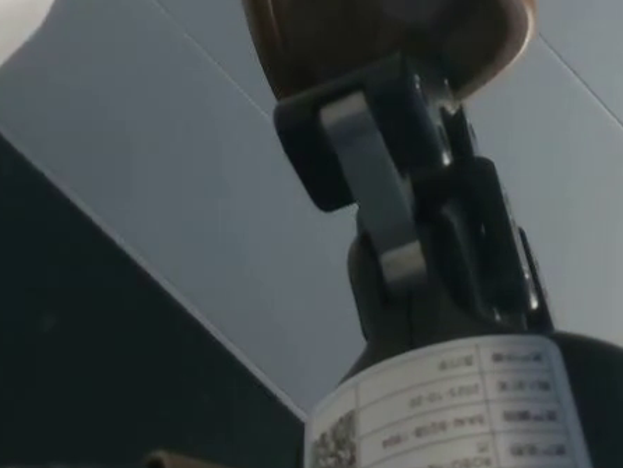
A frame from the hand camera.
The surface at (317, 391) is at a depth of 1652 mm.
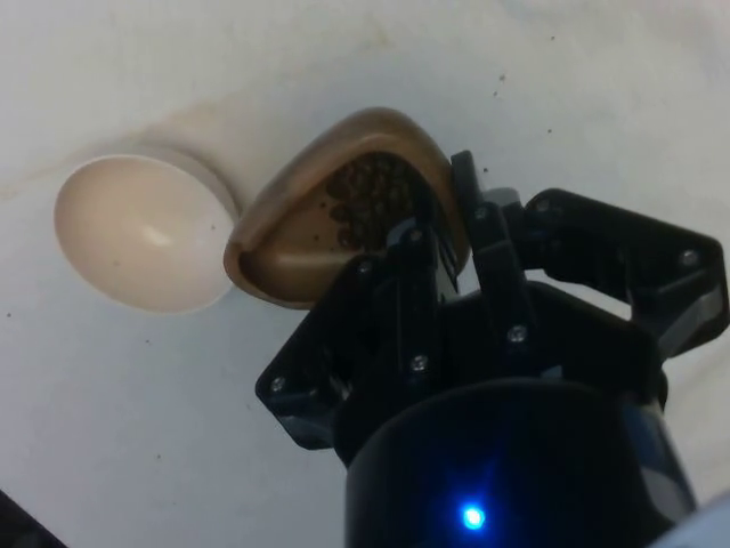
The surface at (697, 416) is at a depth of 554 mm.
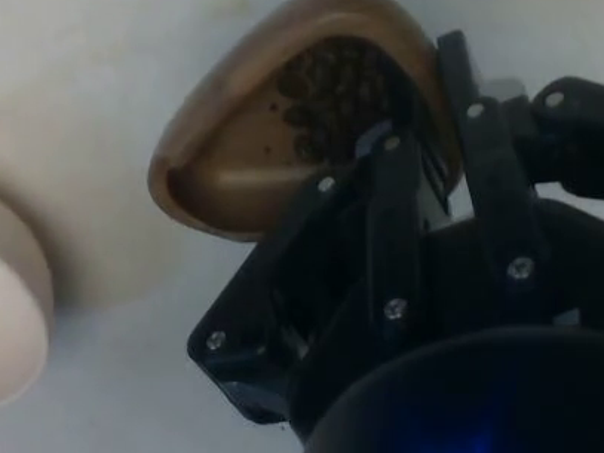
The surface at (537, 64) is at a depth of 342 mm.
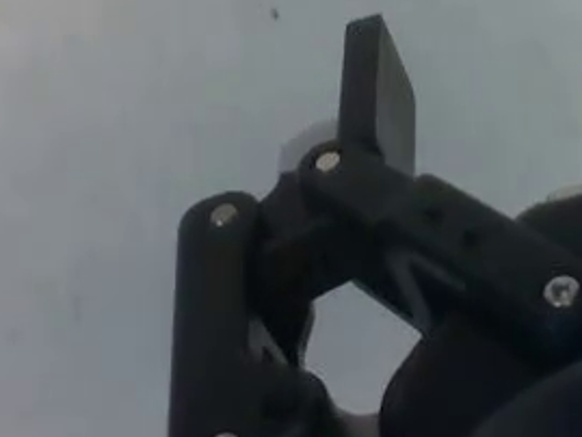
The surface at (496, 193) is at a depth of 469 mm.
